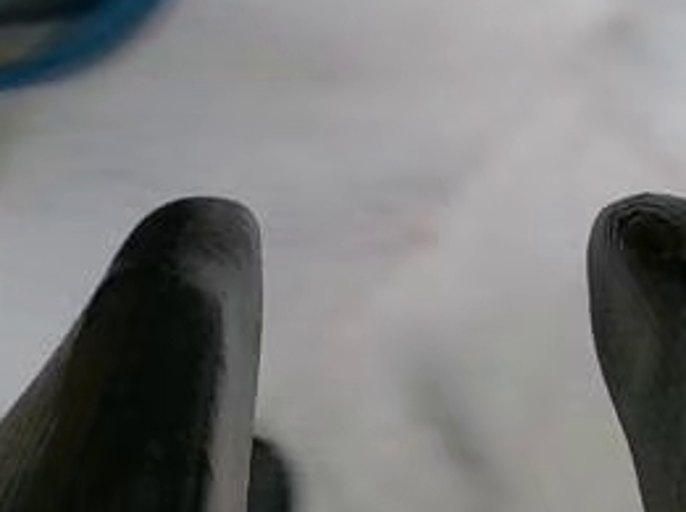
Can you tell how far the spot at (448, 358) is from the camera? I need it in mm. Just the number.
643
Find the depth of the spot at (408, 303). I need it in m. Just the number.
0.641
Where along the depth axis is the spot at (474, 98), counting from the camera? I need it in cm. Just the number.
64.3
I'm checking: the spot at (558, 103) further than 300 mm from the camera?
yes
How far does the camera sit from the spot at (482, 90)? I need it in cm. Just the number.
64.4
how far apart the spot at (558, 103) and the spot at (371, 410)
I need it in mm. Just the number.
216
